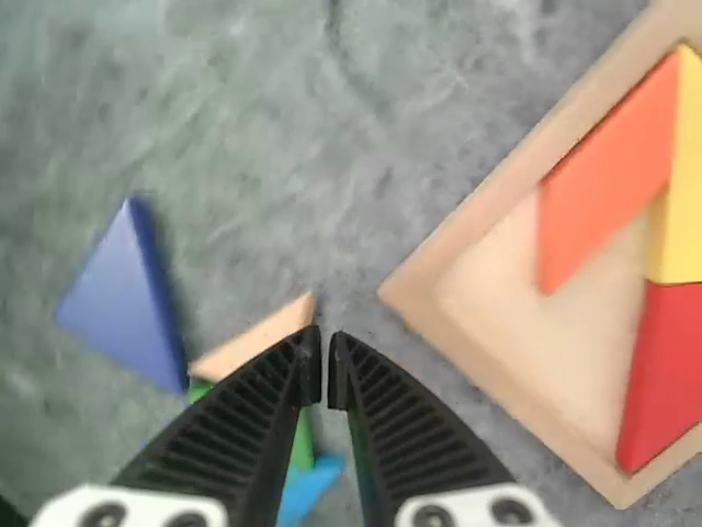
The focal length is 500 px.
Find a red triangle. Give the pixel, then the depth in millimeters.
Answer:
(663, 373), 161 millimeters

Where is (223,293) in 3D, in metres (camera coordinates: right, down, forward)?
(-0.039, 0.012, 0.160)

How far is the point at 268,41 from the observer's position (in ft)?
0.463

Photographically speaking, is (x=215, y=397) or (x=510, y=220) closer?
(x=215, y=397)

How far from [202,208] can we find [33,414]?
0.310ft

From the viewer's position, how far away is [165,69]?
0.469 ft

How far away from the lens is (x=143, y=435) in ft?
0.571

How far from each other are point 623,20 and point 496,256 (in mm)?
76

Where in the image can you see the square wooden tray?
(462, 254)

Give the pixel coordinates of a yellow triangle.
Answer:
(687, 177)

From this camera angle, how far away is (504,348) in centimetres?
16.3

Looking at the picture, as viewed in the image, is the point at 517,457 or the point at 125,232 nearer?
the point at 125,232

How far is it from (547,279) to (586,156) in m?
0.037

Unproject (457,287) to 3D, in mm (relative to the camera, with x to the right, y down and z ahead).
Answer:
(36, 10, 161)

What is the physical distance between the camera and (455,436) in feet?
0.296

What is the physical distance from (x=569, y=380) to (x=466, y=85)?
0.338ft

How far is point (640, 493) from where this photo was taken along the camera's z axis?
173 millimetres

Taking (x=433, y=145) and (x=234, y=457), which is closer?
(x=234, y=457)

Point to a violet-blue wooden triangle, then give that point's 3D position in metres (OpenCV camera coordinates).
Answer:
(115,295), at (-0.070, 0.012, 0.151)

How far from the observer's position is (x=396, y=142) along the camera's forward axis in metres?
0.149

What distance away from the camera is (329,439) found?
0.175m

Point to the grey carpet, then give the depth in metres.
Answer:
(218, 132), 0.148 metres
